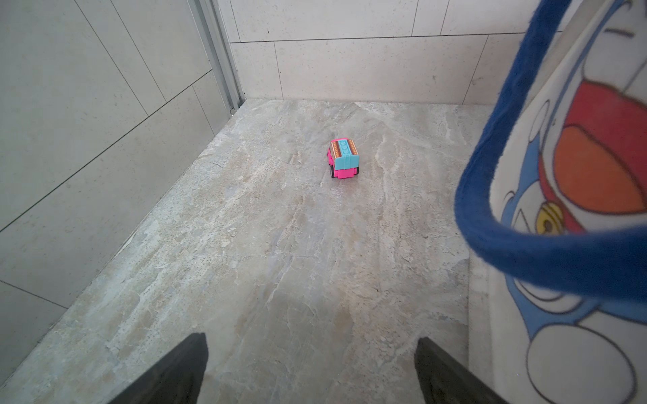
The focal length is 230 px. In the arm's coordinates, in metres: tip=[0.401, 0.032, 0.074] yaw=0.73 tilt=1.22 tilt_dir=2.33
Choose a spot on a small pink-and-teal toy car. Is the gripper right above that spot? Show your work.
Small pink-and-teal toy car: at (343, 159)
Spot straight below the gripper: (327, 367)
Error right in the picture ≈ 0.024 m
Error up in the picture ≈ 0.159 m
Picture right, in the arm's axes = (cos(yaw), sin(yaw)) = (cos(0.73), sin(0.73)) = (0.745, 0.667)
Picture up, in the arm's axes = (-sin(yaw), cos(yaw)) = (-0.667, 0.745)
Move = error right × picture right + error up × picture up = 0.024 × (0.745, 0.667) + 0.159 × (-0.667, 0.745) = (-0.088, 0.134) m
Goal = tip + move = (0.401, 0.032) + (-0.088, 0.134) = (0.313, 0.166) m
Length of the move = √((-0.088)² + 0.134²) = 0.160 m
Lined up (within 0.02 m)? 0.160 ≥ 0.02, so no
